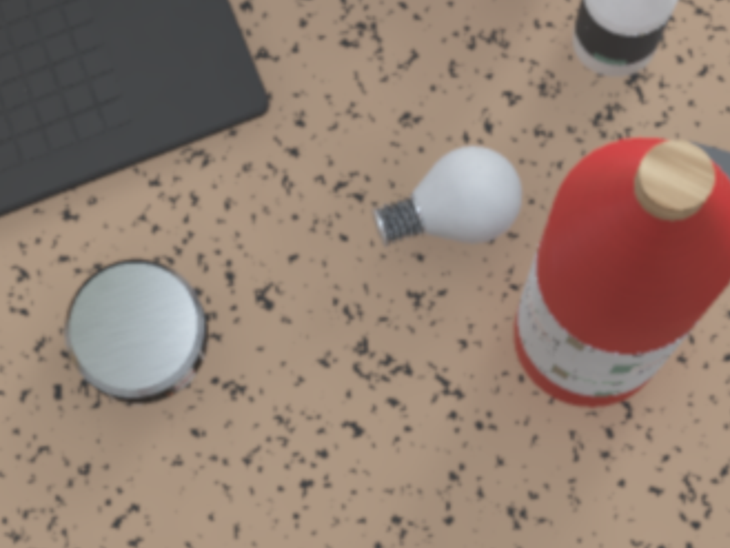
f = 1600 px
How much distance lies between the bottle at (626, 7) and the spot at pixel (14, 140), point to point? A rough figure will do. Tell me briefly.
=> Estimated: 0.38 meters.
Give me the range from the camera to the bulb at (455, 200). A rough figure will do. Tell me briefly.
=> Roughly 0.95 meters from the viewpoint.
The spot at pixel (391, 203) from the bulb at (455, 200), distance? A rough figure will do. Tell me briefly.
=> Close to 0.04 meters.
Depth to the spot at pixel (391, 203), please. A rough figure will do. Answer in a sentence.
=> The camera is 0.97 meters from the spot at pixel (391, 203).
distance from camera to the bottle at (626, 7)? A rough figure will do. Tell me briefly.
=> Around 0.94 meters.
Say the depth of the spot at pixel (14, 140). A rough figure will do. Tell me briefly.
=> Around 1.00 meters.
